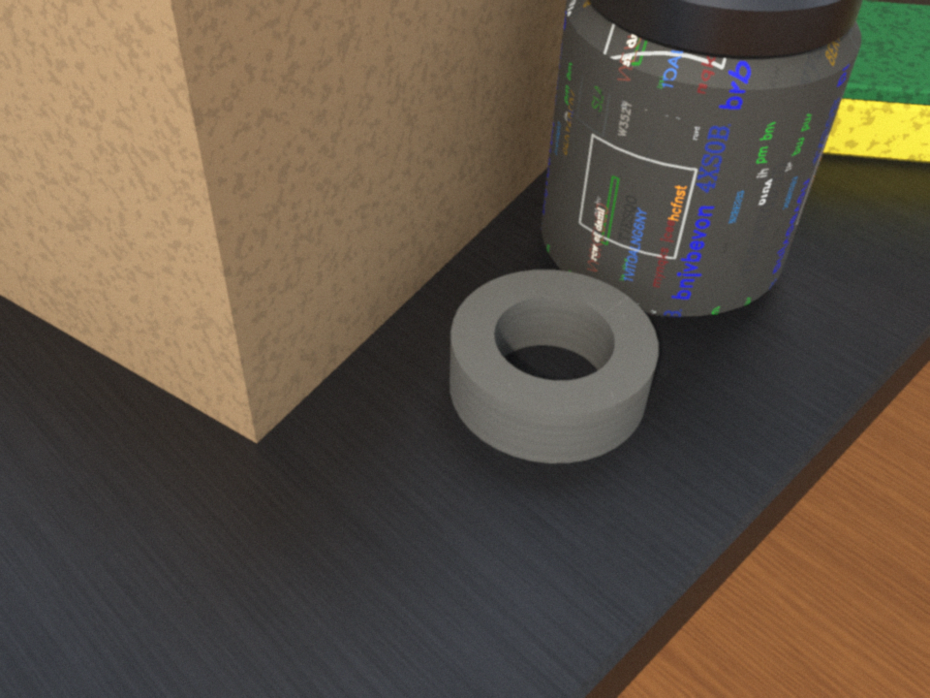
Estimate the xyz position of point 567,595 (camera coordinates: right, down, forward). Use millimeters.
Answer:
(23, 57, 217)

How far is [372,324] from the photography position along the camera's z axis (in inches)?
10.76

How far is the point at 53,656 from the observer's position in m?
0.202

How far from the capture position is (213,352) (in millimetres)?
229

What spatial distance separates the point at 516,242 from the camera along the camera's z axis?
308 millimetres

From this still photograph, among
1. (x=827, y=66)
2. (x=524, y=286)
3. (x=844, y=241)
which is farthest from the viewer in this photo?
(x=844, y=241)

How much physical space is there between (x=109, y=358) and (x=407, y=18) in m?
0.125

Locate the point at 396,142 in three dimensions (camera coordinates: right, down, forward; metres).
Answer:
(-0.018, -0.053, 0.244)

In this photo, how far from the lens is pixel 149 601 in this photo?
0.697 ft

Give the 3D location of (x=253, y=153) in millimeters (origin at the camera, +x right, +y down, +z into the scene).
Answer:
(-44, -41, 197)

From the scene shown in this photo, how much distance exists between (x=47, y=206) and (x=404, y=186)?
90mm

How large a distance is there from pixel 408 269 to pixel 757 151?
0.337 feet

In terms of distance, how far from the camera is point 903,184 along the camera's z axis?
0.339m

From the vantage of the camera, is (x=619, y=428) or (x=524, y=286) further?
(x=524, y=286)

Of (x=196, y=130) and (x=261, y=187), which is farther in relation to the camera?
(x=261, y=187)

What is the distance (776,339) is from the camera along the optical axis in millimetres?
279

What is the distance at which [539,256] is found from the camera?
30.3cm

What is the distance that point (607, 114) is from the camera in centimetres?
24.3

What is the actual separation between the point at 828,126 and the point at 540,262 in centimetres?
9.4

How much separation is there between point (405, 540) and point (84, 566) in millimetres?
74

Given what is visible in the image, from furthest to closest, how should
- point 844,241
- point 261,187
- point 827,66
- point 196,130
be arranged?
1. point 844,241
2. point 827,66
3. point 261,187
4. point 196,130

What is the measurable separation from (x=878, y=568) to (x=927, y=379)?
1.130ft

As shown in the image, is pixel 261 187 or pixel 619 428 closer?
pixel 261 187
